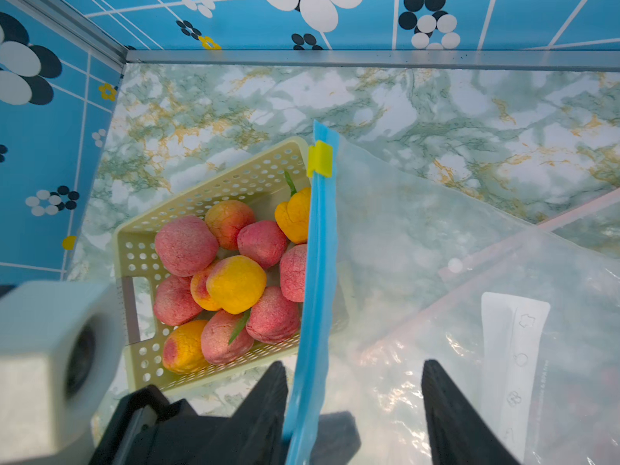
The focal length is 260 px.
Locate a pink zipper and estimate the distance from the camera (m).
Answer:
(564, 217), 0.256 m

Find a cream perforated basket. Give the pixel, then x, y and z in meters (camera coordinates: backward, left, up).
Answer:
(137, 250), at (-0.411, 0.240, -0.023)

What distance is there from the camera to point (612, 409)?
0.222 meters

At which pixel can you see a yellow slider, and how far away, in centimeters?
[320, 159], 11.1 centimeters

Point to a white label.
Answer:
(514, 353)

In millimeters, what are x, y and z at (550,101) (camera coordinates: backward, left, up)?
(-275, -292, 149)

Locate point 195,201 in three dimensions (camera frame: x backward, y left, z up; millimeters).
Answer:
(-381, 151, 40)

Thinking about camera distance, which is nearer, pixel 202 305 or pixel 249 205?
pixel 202 305

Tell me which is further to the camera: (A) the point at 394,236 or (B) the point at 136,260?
(B) the point at 136,260

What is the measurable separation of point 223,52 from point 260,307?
0.429m

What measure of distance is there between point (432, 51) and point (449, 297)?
31.8 centimetres

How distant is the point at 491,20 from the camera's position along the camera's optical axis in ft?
0.964

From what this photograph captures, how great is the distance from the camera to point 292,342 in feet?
0.959

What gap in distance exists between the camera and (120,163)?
0.530 metres

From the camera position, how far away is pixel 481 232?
28.7 cm

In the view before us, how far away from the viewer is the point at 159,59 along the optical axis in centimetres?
54.4

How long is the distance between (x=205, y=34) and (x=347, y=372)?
56.2cm

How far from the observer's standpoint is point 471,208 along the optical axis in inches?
11.59

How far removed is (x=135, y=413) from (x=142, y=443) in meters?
0.021

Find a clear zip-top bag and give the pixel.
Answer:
(403, 241)

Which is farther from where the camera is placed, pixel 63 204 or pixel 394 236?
pixel 63 204

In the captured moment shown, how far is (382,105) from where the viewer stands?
354mm
